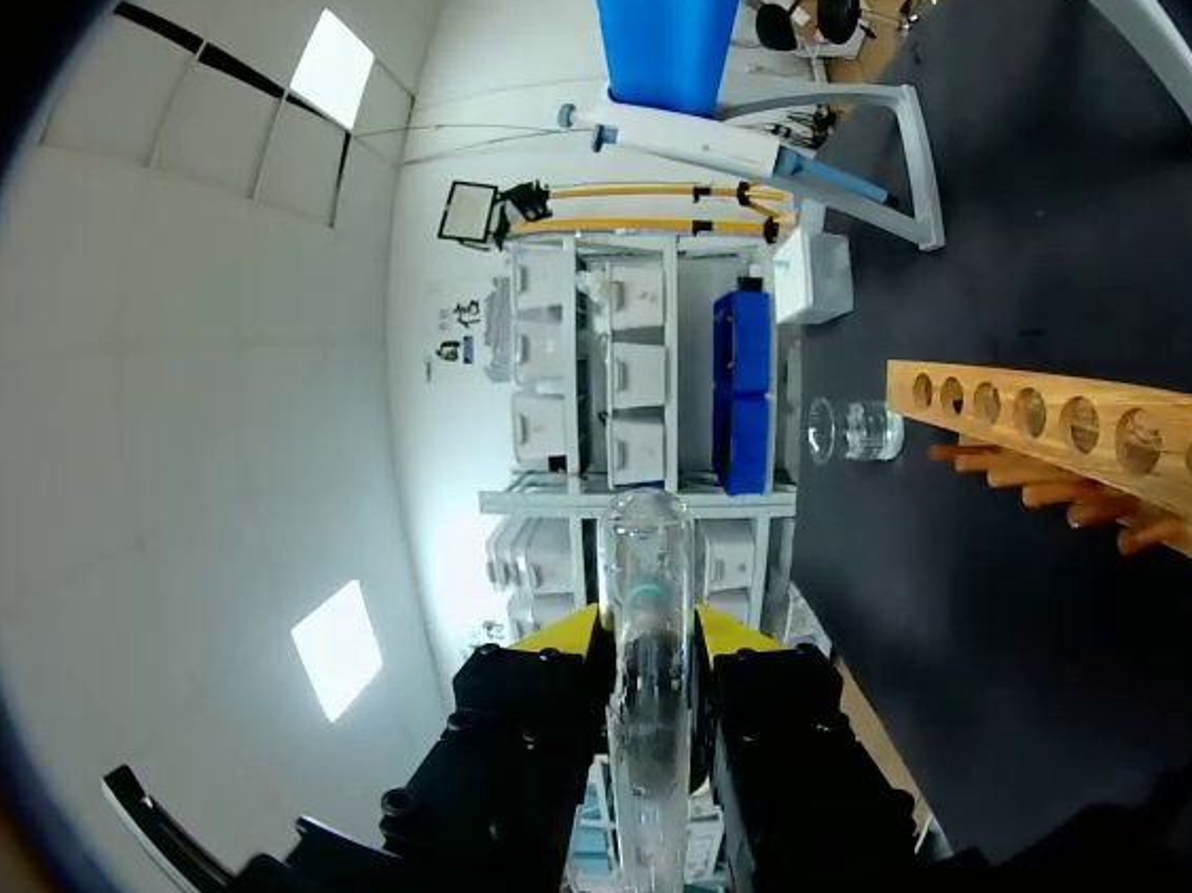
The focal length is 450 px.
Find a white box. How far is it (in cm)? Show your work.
Location: (634, 365)
Endpoints: (637, 345), (637, 407)
Size in pixels = 407 − 345 = 62 px
Physical size ≈ 24.4 cm
Depth = focal length × physical size ÷ size in pixels = 450 × 24.4 ÷ 62 = 177.1 cm
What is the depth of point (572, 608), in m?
2.072
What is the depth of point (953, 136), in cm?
22.8
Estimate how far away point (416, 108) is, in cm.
204.3
